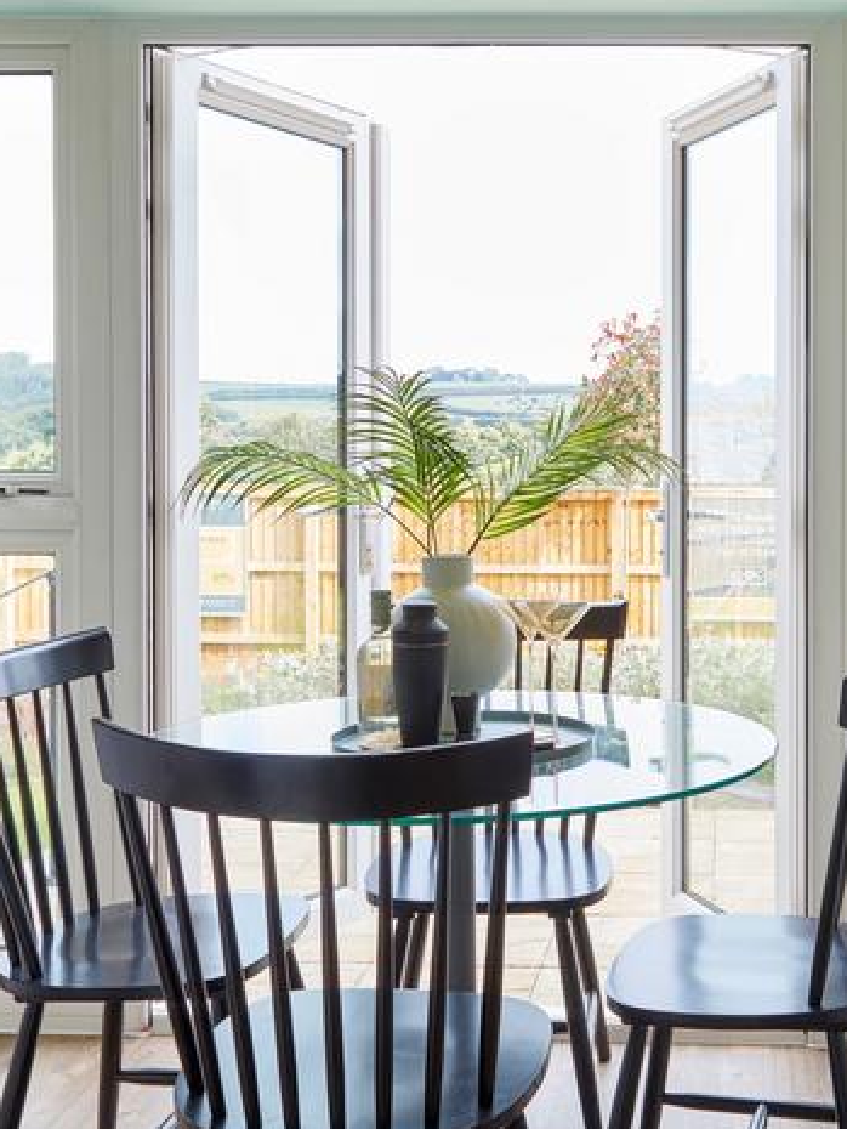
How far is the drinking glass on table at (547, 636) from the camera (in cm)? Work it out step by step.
Edge pixels: (510, 602), (553, 731)
Actual size ≈ 26.6 cm
Size in the image = √((553 − 510)² + (731 − 602)²) = 136 px
Focal length ≈ 1460 px
Depth = focal length × actual size / size in the image = 1460 × 26.6 / 136 = 285.6 cm
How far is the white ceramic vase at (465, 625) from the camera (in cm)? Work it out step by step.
Edge pixels: (453, 554), (492, 692)
Actual size ≈ 24.8 cm
Size in the image = √((492 − 453)² + (692 − 554)²) = 143 px
Depth = focal length × actual size / size in the image = 1460 × 24.8 / 143 = 253.2 cm
